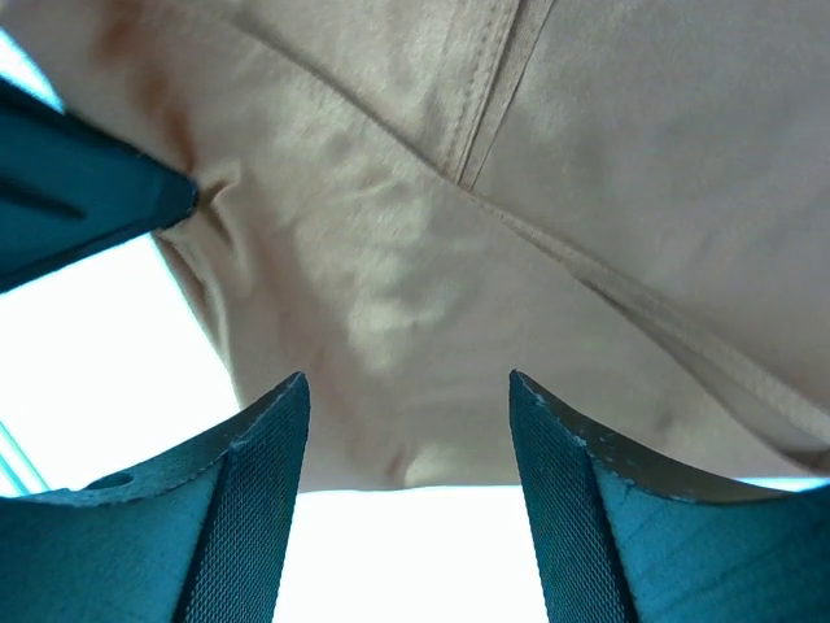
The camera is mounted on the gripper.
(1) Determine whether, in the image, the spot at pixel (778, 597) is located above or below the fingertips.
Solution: Below.
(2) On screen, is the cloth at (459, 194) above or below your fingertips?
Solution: Above.
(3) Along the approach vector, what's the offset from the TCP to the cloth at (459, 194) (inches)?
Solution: 2in.
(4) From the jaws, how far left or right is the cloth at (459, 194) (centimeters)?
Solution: 2cm to the right.
